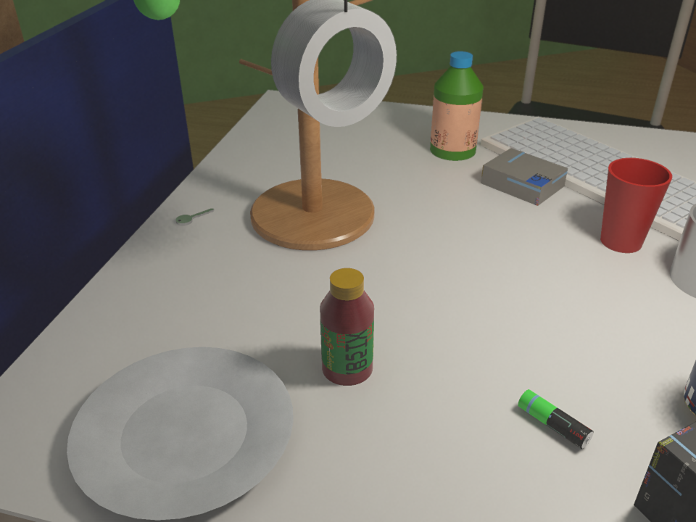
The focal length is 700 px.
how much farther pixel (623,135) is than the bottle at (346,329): 18.5 inches
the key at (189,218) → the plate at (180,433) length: 13.9 inches
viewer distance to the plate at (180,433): 23.6 inches
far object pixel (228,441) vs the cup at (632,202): the cup at (632,202)
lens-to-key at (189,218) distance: 34.8 inches
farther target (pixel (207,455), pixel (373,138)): pixel (373,138)
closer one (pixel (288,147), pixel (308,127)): pixel (308,127)
